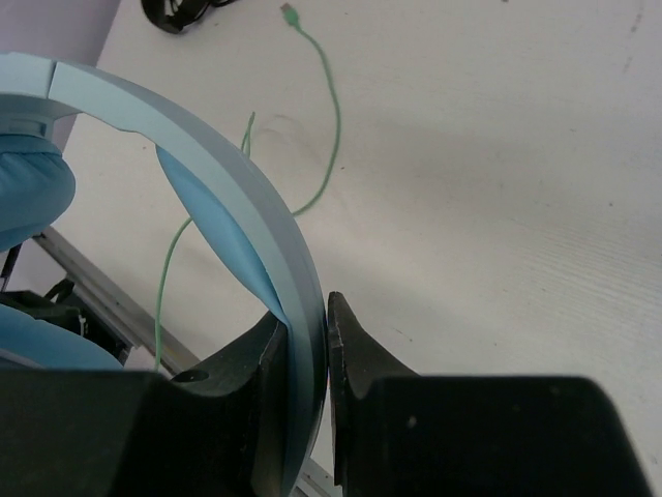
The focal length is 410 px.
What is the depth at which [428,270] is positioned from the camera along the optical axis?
37.3 centimetres

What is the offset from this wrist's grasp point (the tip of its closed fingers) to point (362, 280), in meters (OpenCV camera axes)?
(0.037, 0.009, 0.257)

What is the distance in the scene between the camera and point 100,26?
767 mm

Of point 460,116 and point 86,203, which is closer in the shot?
point 460,116

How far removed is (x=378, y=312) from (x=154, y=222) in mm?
380

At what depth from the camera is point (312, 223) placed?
448 millimetres

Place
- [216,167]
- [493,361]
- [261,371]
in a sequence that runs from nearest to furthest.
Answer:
[261,371], [216,167], [493,361]

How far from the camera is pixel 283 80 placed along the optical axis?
19.84 inches

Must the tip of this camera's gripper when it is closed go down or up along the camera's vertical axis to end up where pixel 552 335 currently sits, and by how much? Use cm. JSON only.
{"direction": "down", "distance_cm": 4.7}

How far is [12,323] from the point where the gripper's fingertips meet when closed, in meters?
0.14

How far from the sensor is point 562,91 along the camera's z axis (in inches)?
13.28

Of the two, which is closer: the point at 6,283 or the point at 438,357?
the point at 438,357

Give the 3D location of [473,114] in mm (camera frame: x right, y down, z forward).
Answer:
(132, -130, 374)

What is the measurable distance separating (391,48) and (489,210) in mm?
212

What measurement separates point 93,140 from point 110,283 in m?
0.28

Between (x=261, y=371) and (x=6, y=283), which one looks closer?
(x=261, y=371)

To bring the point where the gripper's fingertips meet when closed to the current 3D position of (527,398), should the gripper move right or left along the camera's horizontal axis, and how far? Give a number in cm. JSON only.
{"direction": "right", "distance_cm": 2.3}

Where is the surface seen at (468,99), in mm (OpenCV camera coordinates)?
(129, -145, 379)

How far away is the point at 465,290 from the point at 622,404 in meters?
0.14

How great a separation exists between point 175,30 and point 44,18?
285 millimetres

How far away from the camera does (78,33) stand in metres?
0.74

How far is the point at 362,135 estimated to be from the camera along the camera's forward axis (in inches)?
17.01

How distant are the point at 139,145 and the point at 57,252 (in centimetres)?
26.8

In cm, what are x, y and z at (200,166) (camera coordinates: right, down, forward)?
(-3.2, -2.2, 9.8)

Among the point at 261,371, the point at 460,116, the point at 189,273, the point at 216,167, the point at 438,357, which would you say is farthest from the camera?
the point at 189,273

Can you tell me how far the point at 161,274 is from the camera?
0.57 metres

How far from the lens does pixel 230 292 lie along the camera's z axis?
1.622 feet
